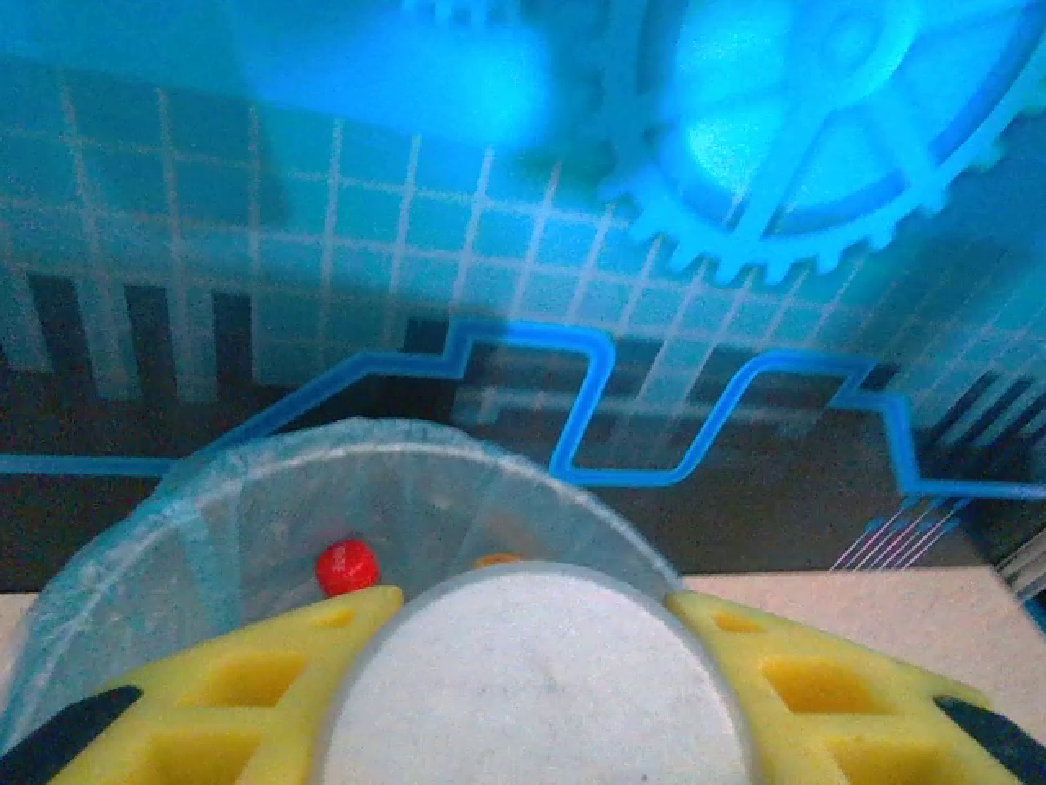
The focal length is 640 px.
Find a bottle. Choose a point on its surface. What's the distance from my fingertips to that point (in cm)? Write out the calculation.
Where the fingertips would meet: at (531, 625), depth ~ 9.3 cm
Bottle: at (540, 679), depth ~ 5.4 cm
Forward = object depth - fingertip depth = 5.4 - 9.3 = -3.9 cm
Right of the fingertips ~ 0.0 cm
Down from the fingertips ~ -1.0 cm
Distance = sqrt(forward**2 + right**2 + down**2) = sqrt((-3.9)**2 + 0.0**2 + (-1.0)**2) = 4.0 cm
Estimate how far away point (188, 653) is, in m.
0.070
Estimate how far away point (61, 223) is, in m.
0.307
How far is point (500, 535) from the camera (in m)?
0.334
